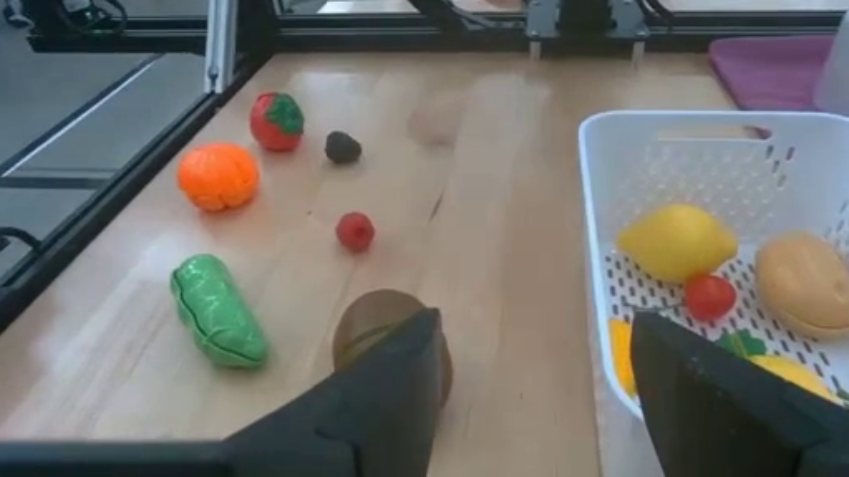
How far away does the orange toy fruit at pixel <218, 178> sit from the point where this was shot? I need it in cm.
36.7
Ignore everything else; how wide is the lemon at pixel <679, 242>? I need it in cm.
4.4
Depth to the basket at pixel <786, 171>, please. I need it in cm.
29.8
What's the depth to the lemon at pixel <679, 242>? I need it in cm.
29.0
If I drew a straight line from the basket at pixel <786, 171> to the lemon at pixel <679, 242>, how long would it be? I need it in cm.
7.6
